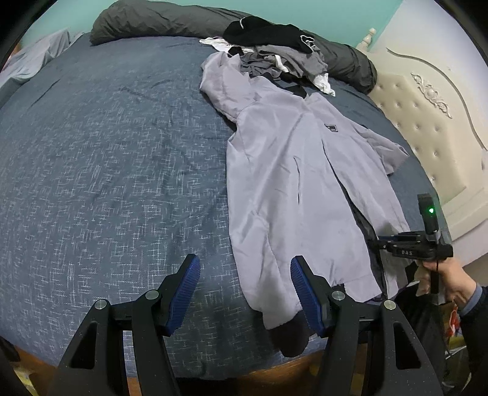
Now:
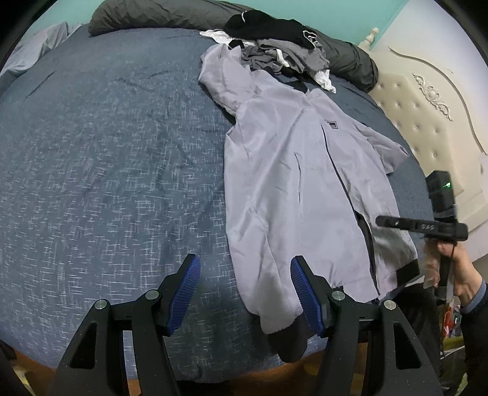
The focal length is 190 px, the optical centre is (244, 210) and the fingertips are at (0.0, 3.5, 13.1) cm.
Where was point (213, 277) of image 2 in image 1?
[217, 276]
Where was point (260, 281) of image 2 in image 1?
[262, 279]
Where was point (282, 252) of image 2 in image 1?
[282, 250]
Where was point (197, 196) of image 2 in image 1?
[201, 200]
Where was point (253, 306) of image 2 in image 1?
[255, 303]
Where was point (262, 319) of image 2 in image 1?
[264, 315]
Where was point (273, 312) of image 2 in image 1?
[274, 307]
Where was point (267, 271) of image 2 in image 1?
[268, 269]
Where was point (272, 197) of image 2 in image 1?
[272, 199]
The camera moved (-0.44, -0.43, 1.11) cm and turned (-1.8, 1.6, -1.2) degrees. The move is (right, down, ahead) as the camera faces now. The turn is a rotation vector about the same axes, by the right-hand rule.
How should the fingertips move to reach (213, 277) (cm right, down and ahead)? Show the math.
Same point in image 1: (217, 276)
Lens distortion: small
Corrected for the turn = (217, 276) rotated by (1.8, -1.6, 1.2) degrees = (211, 269)
Parallax in y = 269 - 277 = -8 px, too small to triangulate
Depth by eye ~ 18.6 cm
Right of the camera ~ -3.2 cm
Down from the camera ~ 6.9 cm
From the fingertips = (right, down, depth) - fingertips = (-3.2, 6.9, 18.6) - (0.0, 3.5, 13.1) = (-3.2, 3.4, 5.5) cm
Between the fingers? no
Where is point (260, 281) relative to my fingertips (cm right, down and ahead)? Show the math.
Same point in image 1: (262, 279)
Lens distortion: small
Corrected for the turn = (262, 279) rotated by (1.8, -1.6, 1.2) degrees = (255, 272)
Parallax in y = 272 - 281 = -9 px, too small to triangulate
Depth by eye ~ 18.2 cm
Right of the camera ~ 1.7 cm
Down from the camera ~ 7.2 cm
From the fingertips = (right, down, depth) - fingertips = (1.7, 7.2, 18.2) - (0.0, 3.5, 13.1) = (1.7, 3.7, 5.1) cm
Between the fingers? no
